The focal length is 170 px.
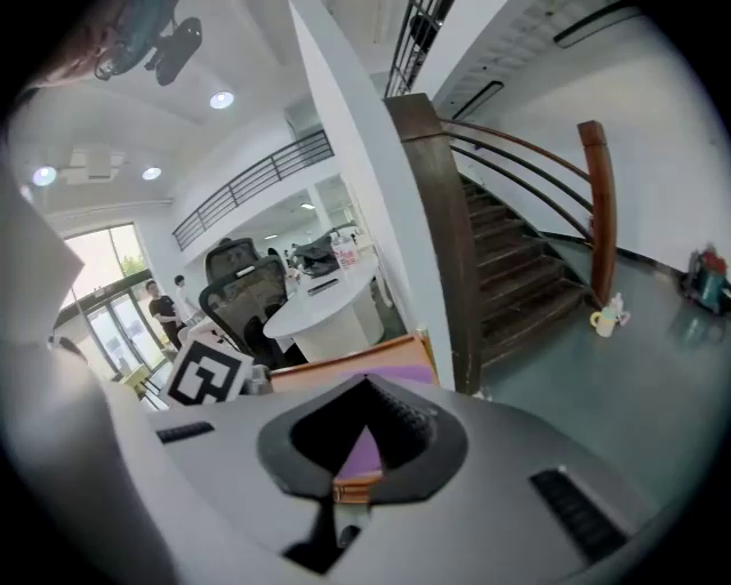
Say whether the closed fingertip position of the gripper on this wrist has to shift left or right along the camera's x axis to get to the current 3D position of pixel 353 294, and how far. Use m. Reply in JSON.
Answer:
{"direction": "left", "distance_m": 0.041}

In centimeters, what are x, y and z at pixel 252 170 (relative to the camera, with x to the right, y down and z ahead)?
(-295.7, -305.2, 346.1)

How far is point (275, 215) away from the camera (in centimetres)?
438.1

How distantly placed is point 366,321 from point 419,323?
2.786ft

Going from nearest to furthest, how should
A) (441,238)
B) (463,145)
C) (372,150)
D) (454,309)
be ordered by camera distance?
(372,150)
(441,238)
(454,309)
(463,145)

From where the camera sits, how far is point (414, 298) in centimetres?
53.8

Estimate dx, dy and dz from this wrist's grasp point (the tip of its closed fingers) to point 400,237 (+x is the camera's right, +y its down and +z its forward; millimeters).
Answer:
(99, -198, 361)

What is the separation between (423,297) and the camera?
536 mm

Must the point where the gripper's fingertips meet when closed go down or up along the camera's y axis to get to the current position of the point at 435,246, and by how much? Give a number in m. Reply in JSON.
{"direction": "up", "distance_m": 0.177}

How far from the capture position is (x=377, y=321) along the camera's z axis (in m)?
1.47

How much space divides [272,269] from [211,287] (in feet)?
1.11

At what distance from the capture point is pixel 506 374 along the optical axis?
754 millimetres

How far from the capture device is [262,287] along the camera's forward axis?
2.813ft

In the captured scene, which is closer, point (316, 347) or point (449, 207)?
point (449, 207)

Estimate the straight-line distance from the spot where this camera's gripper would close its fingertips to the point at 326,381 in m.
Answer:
0.34

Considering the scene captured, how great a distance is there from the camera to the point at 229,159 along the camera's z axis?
10.545 ft

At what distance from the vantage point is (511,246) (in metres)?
1.17

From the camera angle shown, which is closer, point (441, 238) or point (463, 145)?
point (441, 238)

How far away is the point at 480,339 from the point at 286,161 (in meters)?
5.09

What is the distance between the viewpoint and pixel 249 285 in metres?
0.78

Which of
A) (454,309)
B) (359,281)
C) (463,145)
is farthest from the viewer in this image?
(463,145)

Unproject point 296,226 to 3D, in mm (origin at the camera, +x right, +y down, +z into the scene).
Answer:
(-2150, -1878, 4849)

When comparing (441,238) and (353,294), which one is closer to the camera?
(441,238)

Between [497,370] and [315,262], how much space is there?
127.6 cm

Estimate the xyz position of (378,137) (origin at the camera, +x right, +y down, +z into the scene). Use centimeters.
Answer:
(2.9, -39.6, 36.7)

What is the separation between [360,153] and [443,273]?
460 millimetres

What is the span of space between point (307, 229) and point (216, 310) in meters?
4.79
